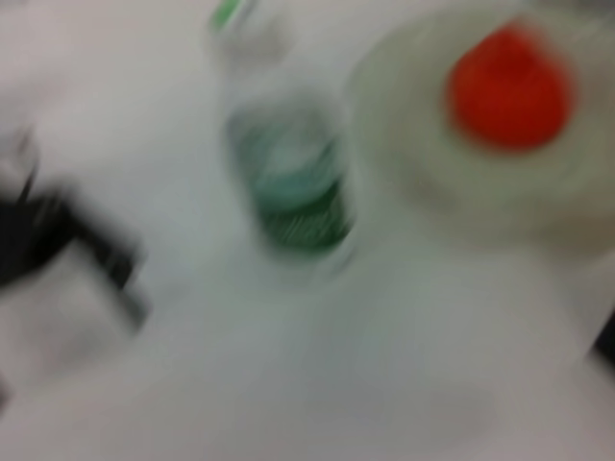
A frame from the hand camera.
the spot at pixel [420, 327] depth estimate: 32.6 centimeters
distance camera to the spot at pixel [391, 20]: 51.8 centimeters
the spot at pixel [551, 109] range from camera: 37.4 centimeters
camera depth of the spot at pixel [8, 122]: 48.8 centimeters
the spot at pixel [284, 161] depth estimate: 27.8 centimeters
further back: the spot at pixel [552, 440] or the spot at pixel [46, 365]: The spot at pixel [46, 365]
